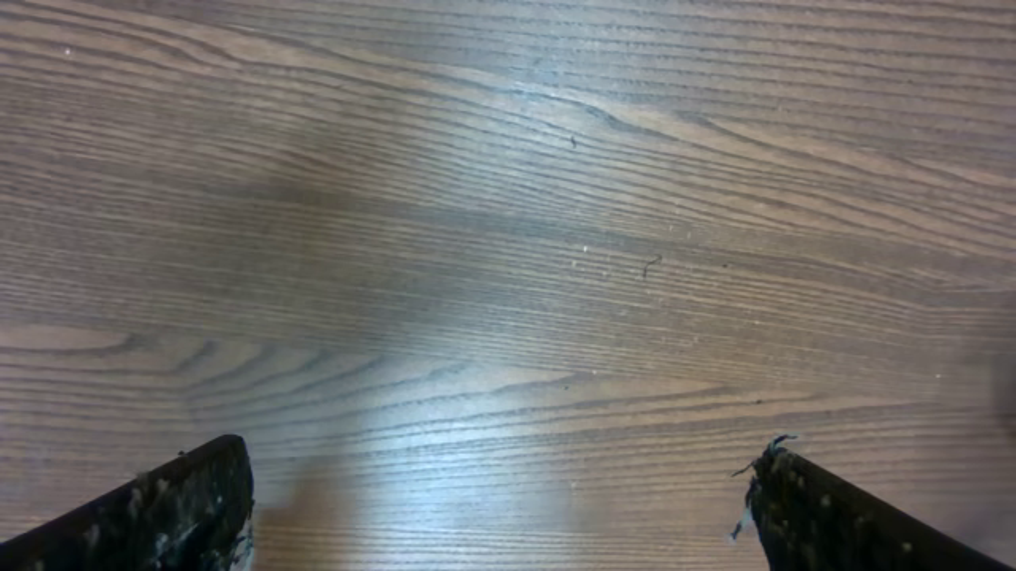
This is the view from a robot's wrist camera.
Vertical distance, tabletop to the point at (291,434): 0 mm
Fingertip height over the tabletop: 207 mm
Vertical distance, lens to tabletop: 289 mm
